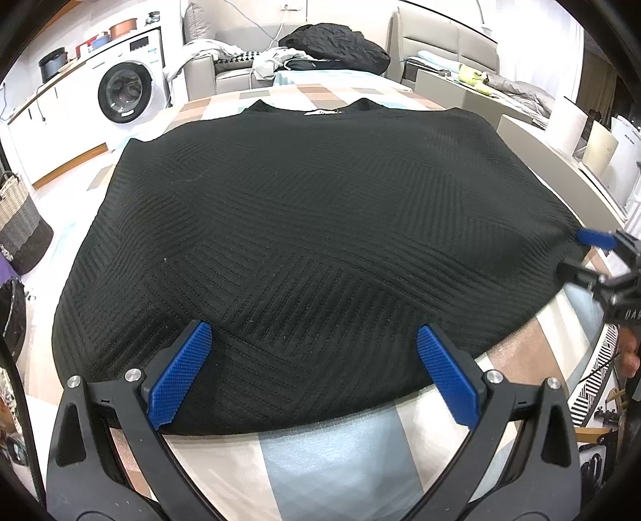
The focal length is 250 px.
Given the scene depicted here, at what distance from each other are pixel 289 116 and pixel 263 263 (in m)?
0.279

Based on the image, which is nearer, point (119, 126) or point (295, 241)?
point (295, 241)

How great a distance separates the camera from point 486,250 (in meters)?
0.159

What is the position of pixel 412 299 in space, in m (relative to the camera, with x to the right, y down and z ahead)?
(0.059, 0.029, 0.137)

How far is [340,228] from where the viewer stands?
167mm

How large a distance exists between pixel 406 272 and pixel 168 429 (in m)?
0.168

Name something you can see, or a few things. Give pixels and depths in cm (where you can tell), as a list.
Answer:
- grey sofa (448, 43)
- woven basket (20, 224)
- washing machine (123, 92)
- checked cover (320, 460): 9.1 cm

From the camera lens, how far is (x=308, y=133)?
0.899 ft

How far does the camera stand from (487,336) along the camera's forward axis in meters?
0.124

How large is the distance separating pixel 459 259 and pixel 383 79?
1.717 meters

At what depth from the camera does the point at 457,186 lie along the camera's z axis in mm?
218

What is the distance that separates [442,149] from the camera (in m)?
0.281

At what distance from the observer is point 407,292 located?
0.455 feet

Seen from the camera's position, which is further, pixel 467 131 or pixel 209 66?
pixel 209 66

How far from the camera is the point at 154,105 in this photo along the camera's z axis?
1.538 m

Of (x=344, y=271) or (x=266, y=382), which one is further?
(x=344, y=271)

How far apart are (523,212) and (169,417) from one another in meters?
0.351

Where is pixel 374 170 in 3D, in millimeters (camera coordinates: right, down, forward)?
(59, -78, 225)
